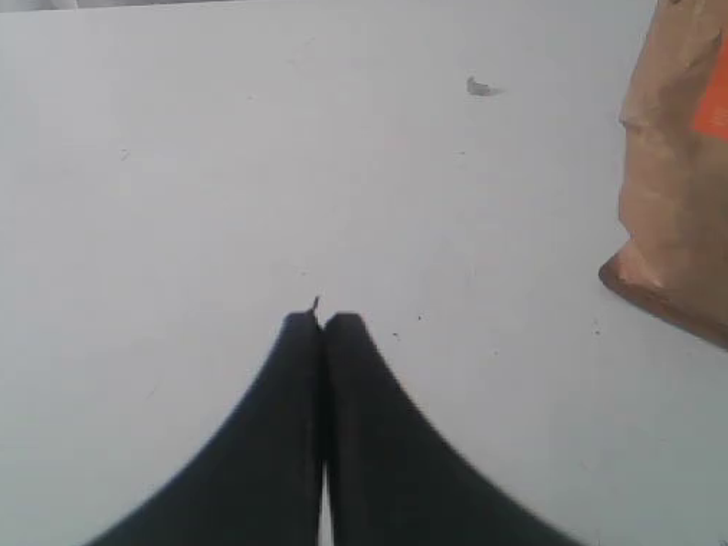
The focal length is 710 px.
Query: my fingertips and the brown orange-labelled pouch at pixel <697, 200>: how far apart? Roughly is fine. Answer in a sentence.
Result: The brown orange-labelled pouch at pixel <697, 200> lies roughly 221 mm from the fingertips.
